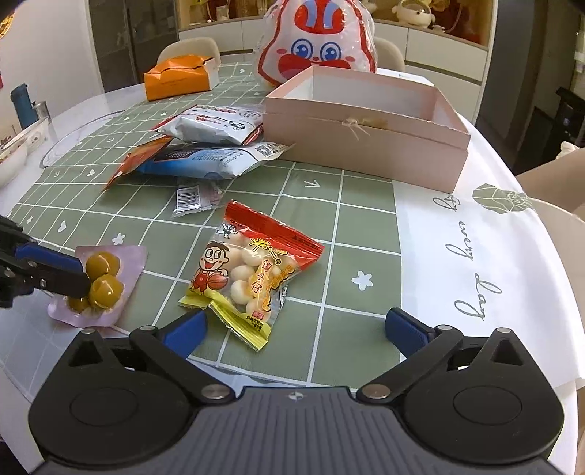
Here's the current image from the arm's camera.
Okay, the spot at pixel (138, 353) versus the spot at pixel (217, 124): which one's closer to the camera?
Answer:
The nearer one is the spot at pixel (138, 353).
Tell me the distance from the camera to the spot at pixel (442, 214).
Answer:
It's about 21.7 cm away.
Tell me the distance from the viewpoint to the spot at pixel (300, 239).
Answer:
Around 17.1 cm.
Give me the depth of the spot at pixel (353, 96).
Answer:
I'd say 36.4 cm.
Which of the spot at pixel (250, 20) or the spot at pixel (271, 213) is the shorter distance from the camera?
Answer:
The spot at pixel (271, 213) is closest.
